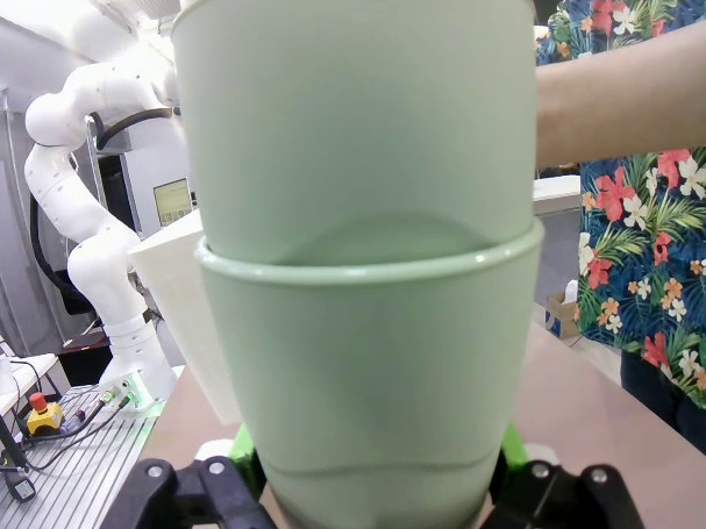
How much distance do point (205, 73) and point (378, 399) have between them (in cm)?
6.4

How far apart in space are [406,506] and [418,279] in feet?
0.184

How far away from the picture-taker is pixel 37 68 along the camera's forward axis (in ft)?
9.256

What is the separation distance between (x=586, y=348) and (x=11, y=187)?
5245 mm

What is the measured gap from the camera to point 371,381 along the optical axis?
70 millimetres

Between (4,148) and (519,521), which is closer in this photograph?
(519,521)

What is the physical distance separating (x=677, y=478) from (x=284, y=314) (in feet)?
1.339

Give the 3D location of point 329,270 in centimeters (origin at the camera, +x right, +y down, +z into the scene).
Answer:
(-0.4, 0.1, 6.4)

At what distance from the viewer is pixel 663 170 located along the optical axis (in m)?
0.426

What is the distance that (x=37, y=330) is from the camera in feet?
11.509

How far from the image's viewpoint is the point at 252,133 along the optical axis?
0.201ft

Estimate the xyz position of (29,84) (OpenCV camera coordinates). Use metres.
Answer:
(-3.260, -1.863, 3.029)

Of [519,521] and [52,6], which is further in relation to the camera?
[52,6]

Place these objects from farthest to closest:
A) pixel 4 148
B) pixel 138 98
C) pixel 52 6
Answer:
pixel 4 148 > pixel 52 6 > pixel 138 98

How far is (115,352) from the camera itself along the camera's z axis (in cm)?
82.7

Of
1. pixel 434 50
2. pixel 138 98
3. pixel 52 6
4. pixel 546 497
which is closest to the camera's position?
pixel 434 50

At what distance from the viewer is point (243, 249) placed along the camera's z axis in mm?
70

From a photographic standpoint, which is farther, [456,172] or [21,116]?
[21,116]

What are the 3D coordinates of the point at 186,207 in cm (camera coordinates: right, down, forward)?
(-133.4, -46.5, 315.1)

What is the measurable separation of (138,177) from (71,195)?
10.702 ft

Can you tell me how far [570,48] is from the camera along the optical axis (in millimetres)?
531

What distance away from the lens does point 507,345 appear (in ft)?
0.251
